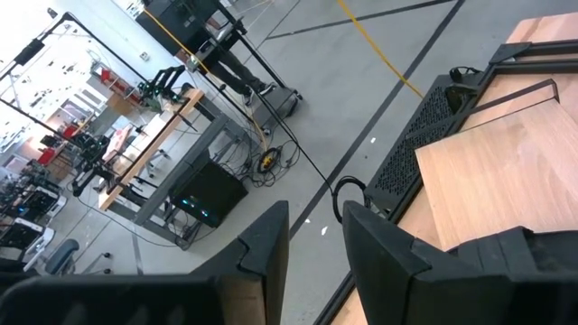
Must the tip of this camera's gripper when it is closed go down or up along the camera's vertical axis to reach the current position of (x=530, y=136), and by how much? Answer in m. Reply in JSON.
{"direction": "up", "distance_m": 0.058}

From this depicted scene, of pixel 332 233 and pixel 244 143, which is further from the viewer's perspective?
pixel 244 143

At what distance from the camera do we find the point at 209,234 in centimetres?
263.6

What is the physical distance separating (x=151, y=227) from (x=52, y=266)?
1.730 meters

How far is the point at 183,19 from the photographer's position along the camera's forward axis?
90.91 inches

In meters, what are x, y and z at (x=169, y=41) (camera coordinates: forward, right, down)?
(2.311, -0.970, -0.989)

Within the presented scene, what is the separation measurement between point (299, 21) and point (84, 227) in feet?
15.481

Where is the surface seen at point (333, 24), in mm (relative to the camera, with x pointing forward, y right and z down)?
(3619, 528, -1747)

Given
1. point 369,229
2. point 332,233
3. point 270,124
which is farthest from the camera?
point 270,124

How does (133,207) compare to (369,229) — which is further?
(133,207)

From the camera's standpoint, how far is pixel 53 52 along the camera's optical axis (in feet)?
8.071

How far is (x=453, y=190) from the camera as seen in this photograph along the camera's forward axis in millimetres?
418

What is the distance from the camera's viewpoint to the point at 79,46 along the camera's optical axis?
2.539 meters

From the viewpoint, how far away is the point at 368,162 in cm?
195.0

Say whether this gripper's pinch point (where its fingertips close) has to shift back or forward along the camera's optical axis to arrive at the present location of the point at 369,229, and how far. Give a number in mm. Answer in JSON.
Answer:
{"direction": "back", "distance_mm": 29}

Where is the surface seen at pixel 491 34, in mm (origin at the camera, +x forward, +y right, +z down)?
(1912, 1326, -863)

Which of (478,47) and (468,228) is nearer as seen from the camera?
(468,228)

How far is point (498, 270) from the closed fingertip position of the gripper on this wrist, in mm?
279

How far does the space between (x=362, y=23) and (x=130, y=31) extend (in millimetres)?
2330

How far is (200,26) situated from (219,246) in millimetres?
1820

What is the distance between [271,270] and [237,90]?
284.8cm

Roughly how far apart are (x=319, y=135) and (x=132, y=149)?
5.271 ft

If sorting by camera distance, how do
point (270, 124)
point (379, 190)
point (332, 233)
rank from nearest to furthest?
point (379, 190) < point (332, 233) < point (270, 124)

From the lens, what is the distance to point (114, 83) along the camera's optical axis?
2.691m

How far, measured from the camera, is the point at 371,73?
2.523m

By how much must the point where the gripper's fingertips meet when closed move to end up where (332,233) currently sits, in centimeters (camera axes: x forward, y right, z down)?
(167.2, 24.3, 39.6)

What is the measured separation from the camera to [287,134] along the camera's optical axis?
2.789 m
